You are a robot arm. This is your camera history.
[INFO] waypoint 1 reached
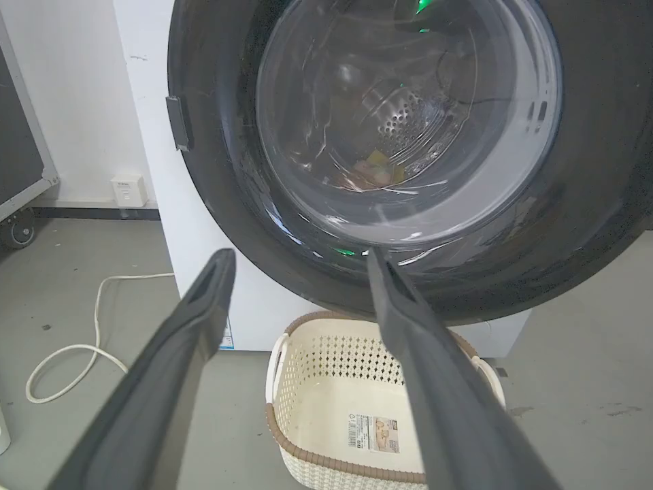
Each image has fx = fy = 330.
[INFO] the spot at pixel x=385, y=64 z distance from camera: 404mm.
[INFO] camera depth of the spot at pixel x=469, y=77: 409mm.
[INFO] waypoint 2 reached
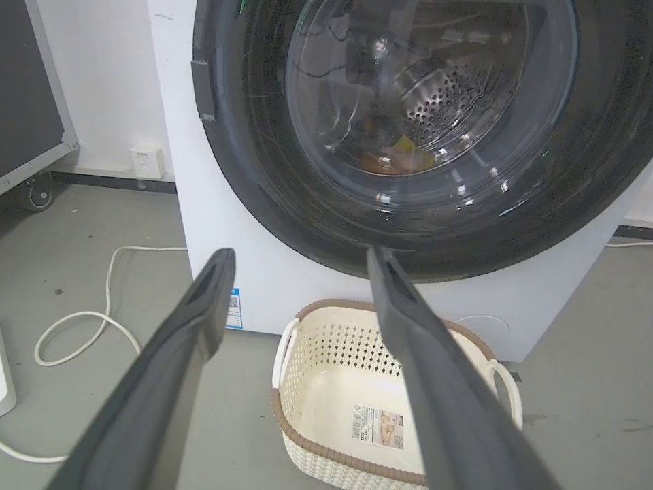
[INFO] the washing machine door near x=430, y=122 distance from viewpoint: 425mm.
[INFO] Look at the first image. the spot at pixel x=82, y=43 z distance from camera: 807mm.
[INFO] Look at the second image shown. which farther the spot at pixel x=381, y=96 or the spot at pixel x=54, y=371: The spot at pixel x=54, y=371.
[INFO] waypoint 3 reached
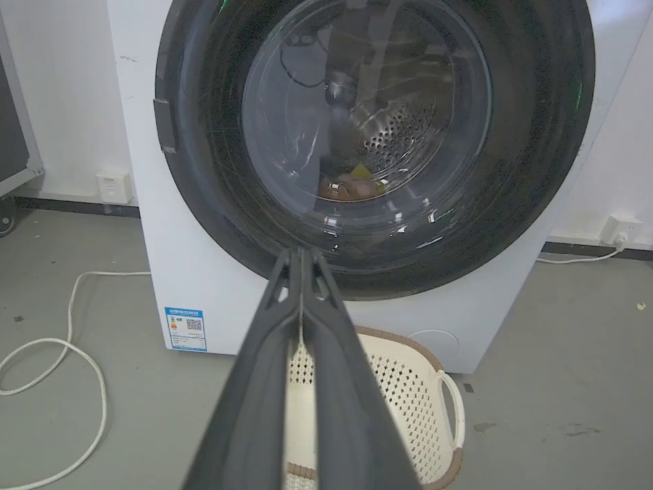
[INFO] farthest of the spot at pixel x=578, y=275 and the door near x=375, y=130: The spot at pixel x=578, y=275.
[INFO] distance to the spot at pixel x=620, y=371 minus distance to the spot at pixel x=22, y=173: -155mm.
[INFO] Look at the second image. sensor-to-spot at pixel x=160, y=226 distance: 946mm.
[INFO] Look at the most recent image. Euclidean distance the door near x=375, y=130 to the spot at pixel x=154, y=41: 293mm.
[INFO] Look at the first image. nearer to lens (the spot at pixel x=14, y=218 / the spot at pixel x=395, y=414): The spot at pixel x=395, y=414.
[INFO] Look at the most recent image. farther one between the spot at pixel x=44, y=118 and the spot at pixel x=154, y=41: The spot at pixel x=44, y=118.
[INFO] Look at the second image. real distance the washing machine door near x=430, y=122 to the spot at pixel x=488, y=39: 105mm.
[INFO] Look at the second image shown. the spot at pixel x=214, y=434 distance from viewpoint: 513mm.
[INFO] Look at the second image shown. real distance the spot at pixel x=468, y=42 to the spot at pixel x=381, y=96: 108mm.
